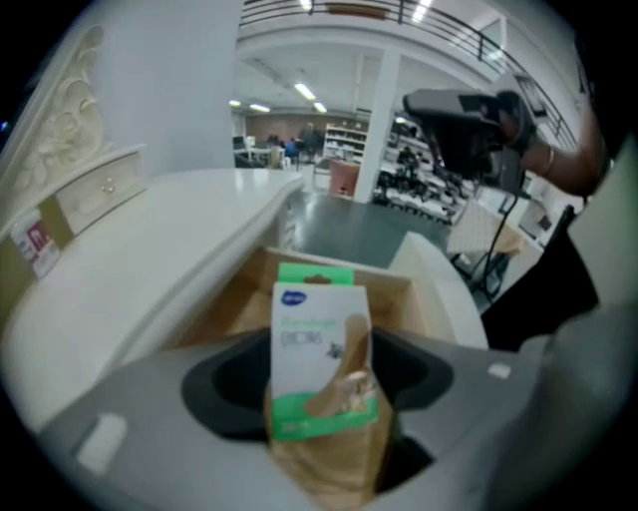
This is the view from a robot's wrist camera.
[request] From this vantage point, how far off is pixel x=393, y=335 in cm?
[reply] The estimated depth of pixel x=393, y=335 from the camera is 7.1 cm.
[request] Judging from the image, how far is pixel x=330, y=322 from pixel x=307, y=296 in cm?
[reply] The segment joining pixel x=330, y=322 and pixel x=307, y=296 has a length of 2.2 cm.
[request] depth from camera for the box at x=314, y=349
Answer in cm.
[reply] From where the picture was taken, the box at x=314, y=349 is about 8.0 cm away.
